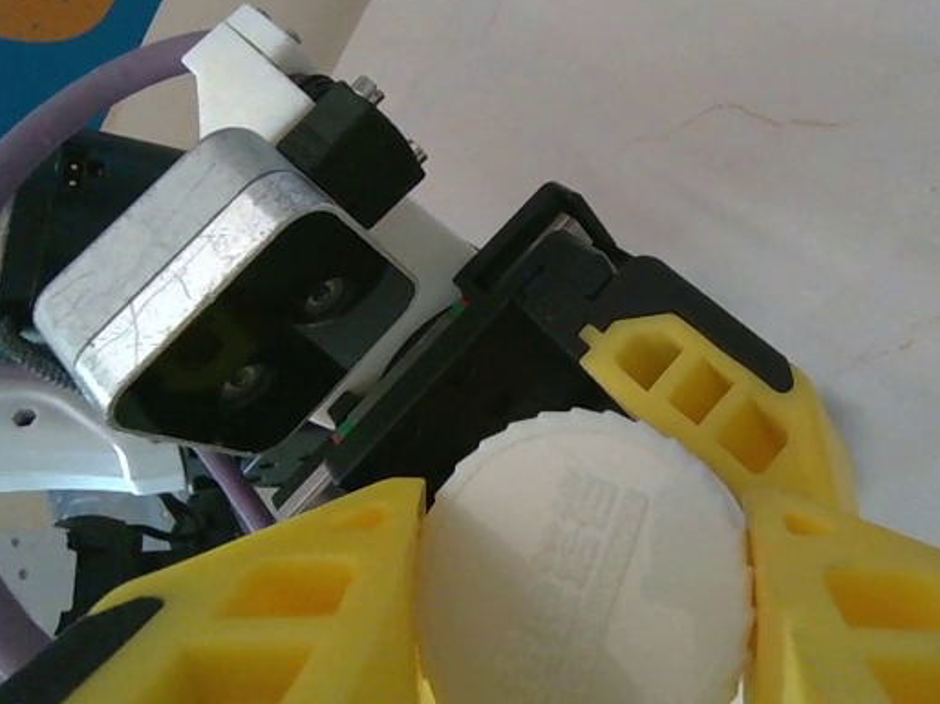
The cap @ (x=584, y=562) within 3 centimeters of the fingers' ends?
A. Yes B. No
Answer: A.
